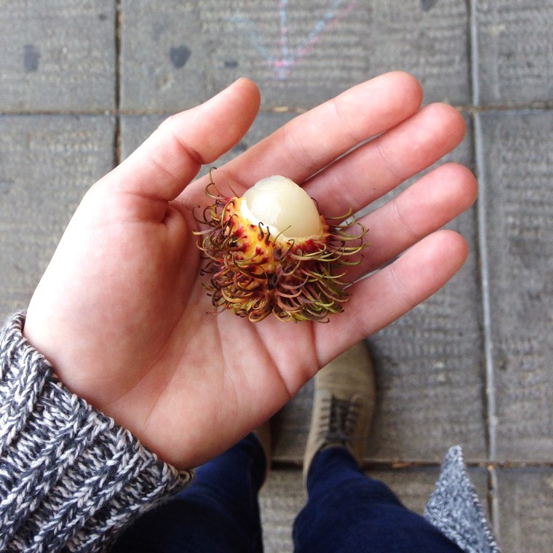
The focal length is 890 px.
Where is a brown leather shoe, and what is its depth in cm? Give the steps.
Position in the image: (343, 404)
Opposite edges: (305, 480), (363, 340)
Apparent size = √((363 − 305)² + (480 − 340)²) = 152 px
Physical size ≈ 20.0 cm
Depth = focal length × physical size ÷ apparent size = 890 × 20.0 ÷ 152 = 117.1 cm
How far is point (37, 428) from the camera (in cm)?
80.3
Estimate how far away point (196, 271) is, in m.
0.925
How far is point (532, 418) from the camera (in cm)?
116.7
